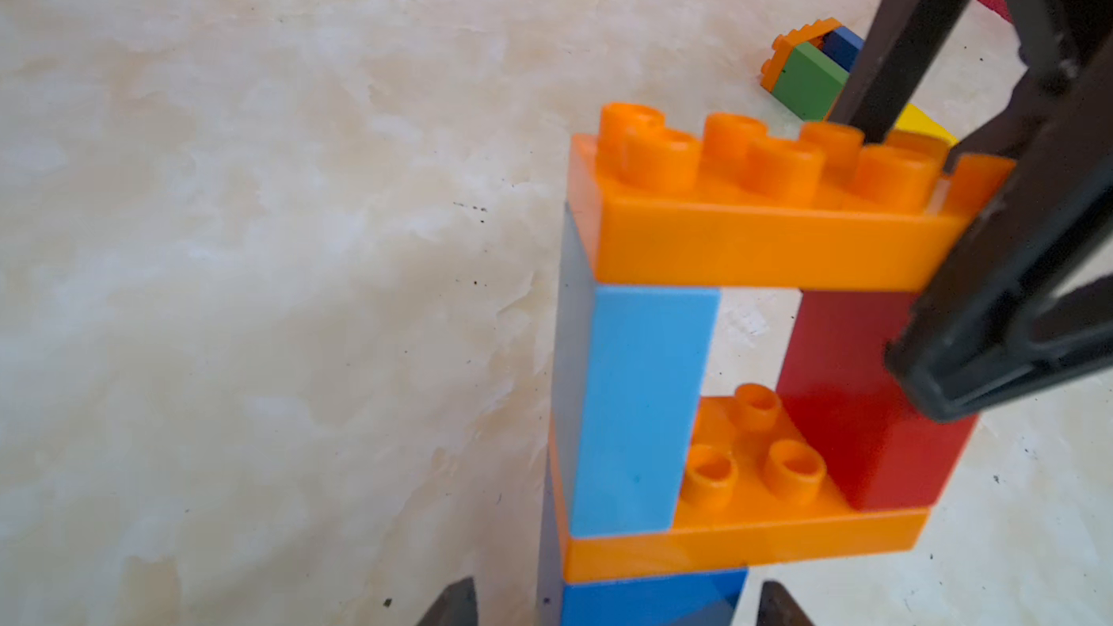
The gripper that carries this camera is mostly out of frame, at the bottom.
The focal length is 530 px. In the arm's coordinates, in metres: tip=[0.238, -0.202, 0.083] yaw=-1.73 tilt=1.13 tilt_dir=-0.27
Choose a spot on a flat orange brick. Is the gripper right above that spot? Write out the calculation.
Flat orange brick: pixel (737, 539)
Spot straight below the gripper: (616, 603)
Gap right in the image: about 0.010 m
Gap up in the image: about 0.004 m
Image right, in the arm's axes = (cos(yaw), sin(yaw)) = (cos(-1.73), sin(-1.73)) = (-0.159, -0.987)
Image up, in the arm's axes = (-sin(yaw), cos(yaw)) = (0.987, -0.159)
Move = gap right * image right + gap up * image up = 0.010 * (-0.159, -0.987) + 0.004 * (0.987, -0.159) = (0.002, -0.011) m
New position = tip + move = (0.238, -0.202) + (0.002, -0.011) = (0.240, -0.213) m
Distance to move = sqrt(0.002^2 + (-0.011)^2) = 0.011 m
Lined up (within 0.02 m)? 0.011 < 0.02, so yes
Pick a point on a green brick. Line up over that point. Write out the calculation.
Green brick: pixel (809, 81)
Spot straight below the gripper: (616, 603)
Gap right in the image: about 0.136 m
Gap up in the image: about 0.284 m
Image right, in the arm's axes = (cos(yaw), sin(yaw)) = (cos(-1.73), sin(-1.73)) = (-0.159, -0.987)
Image up, in the arm's axes = (-sin(yaw), cos(yaw)) = (0.987, -0.159)
Move = gap right * image right + gap up * image up = 0.136 * (-0.159, -0.987) + 0.284 * (0.987, -0.159) = (0.259, -0.179) m
New position = tip + move = (0.238, -0.202) + (0.259, -0.179) = (0.497, -0.381) m
Distance to move = sqrt(0.259^2 + (-0.179)^2) = 0.315 m
Lined up to begin with (within 0.02 m)? 0.315 >= 0.02, so no
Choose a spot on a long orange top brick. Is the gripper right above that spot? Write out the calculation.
Long orange top brick: pixel (764, 240)
Spot straight below the gripper: (616, 603)
Gap right in the image: about 0.001 m
Gap up in the image: about 0.024 m
Image right, in the arm's axes = (cos(yaw), sin(yaw)) = (cos(-1.73), sin(-1.73)) = (-0.159, -0.987)
Image up, in the arm's axes = (-sin(yaw), cos(yaw)) = (0.987, -0.159)
Move = gap right * image right + gap up * image up = 0.001 * (-0.159, -0.987) + 0.024 * (0.987, -0.159) = (0.024, -0.005) m
New position = tip + move = (0.238, -0.202) + (0.024, -0.005) = (0.262, -0.207) m
Distance to move = sqrt(0.024^2 + (-0.005)^2) = 0.025 m
Lined up (within 0.02 m)? 0.025 >= 0.02, so no
